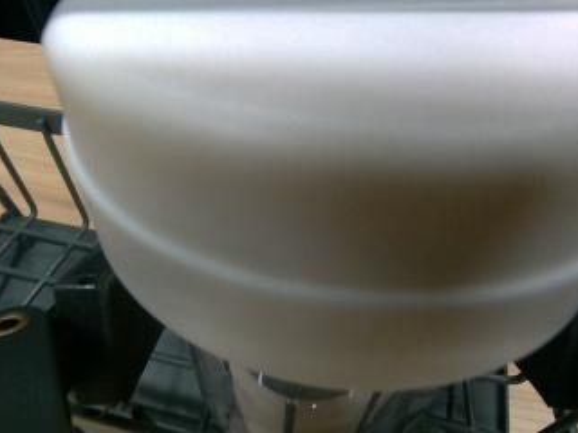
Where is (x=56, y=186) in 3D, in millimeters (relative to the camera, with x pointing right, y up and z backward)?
(-155, 20, -257)

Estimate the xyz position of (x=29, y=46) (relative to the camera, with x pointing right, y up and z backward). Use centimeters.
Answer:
(-28.0, 18.5, -41.3)

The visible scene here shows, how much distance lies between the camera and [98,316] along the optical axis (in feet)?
0.222

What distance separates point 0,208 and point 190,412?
0.160 m

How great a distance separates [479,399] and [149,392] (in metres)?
0.123

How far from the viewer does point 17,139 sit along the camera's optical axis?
293mm

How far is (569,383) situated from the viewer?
2.78 inches

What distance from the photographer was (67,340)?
0.225ft

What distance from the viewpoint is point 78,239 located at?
180mm

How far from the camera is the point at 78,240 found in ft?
0.588

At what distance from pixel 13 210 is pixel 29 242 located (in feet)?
0.071

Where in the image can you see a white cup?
[349, 208]

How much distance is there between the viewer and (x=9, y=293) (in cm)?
16.5

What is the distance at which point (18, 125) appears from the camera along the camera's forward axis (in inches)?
5.58
